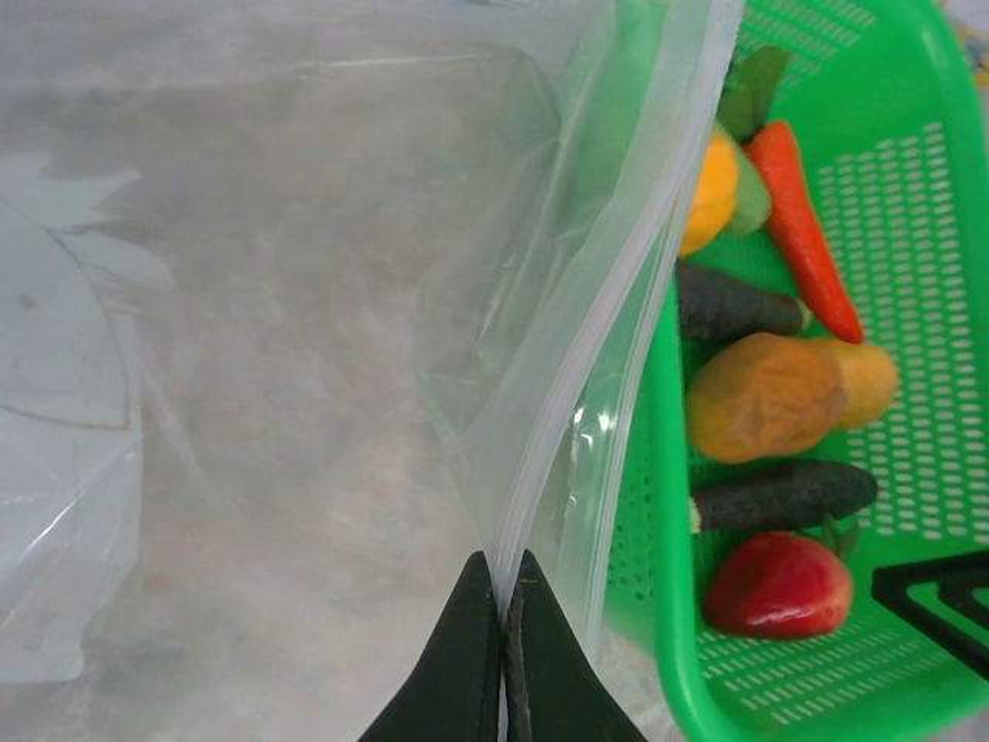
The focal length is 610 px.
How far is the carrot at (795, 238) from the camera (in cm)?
34.3
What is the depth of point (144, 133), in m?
0.232
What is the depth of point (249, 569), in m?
0.231
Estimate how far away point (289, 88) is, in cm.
26.0
